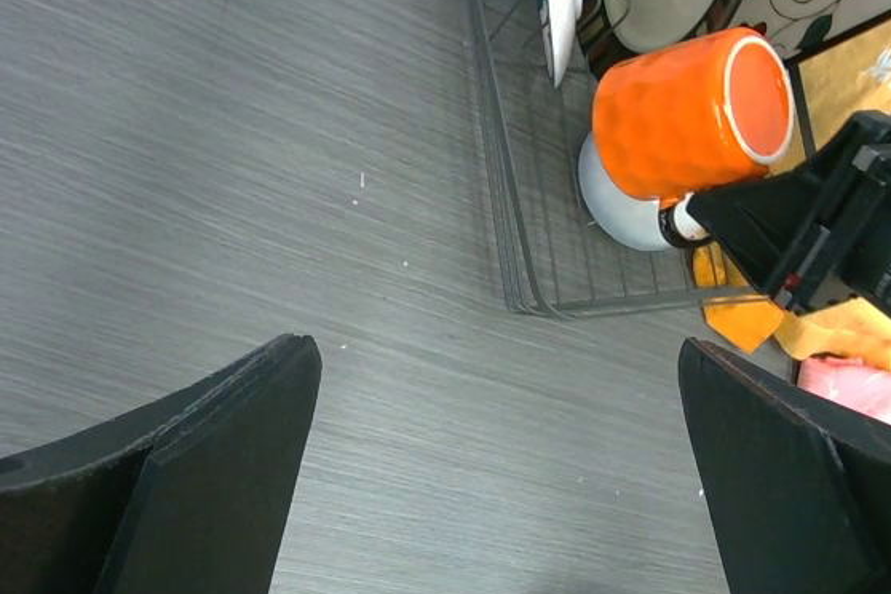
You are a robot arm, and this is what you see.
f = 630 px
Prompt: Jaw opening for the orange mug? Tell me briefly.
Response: 80 millimetres wide.

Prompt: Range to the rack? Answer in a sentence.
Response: I'd say 500 millimetres.

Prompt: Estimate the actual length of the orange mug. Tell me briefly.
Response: Estimated 112 millimetres.

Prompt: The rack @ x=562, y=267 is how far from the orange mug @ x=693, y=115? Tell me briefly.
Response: Somewhere around 196 millimetres.

